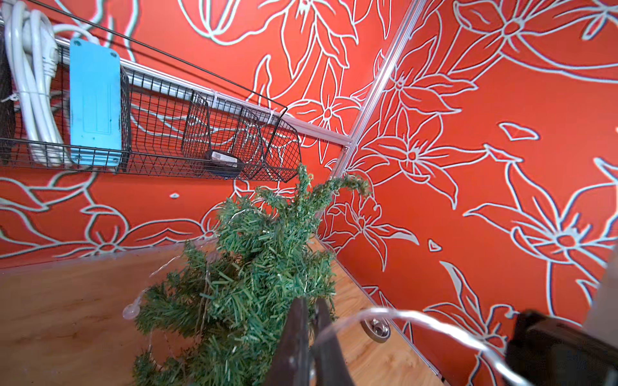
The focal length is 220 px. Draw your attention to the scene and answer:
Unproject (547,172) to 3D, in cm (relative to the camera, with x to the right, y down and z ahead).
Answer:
(56.9, -3.2, 52.3)

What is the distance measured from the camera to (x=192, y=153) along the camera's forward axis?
515 millimetres

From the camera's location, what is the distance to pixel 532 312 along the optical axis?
159 millimetres

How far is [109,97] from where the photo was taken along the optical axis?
0.30m

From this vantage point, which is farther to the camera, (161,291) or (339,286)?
(339,286)

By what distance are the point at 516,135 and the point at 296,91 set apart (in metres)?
0.59

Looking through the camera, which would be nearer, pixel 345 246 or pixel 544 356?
pixel 544 356

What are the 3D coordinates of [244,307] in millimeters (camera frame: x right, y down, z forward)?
(-65, 107, 206)

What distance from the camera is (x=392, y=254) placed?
77.8 cm

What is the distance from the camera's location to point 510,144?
1.867 ft

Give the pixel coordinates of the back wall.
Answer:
(386, 199)

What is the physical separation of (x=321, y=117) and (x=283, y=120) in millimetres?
193

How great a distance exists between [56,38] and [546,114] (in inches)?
37.50

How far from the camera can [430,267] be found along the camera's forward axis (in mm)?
692

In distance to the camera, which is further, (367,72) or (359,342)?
(367,72)

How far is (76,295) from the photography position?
15.92 inches

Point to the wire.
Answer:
(401,316)

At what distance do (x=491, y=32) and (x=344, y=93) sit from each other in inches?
16.70

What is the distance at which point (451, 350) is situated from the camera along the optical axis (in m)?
0.65
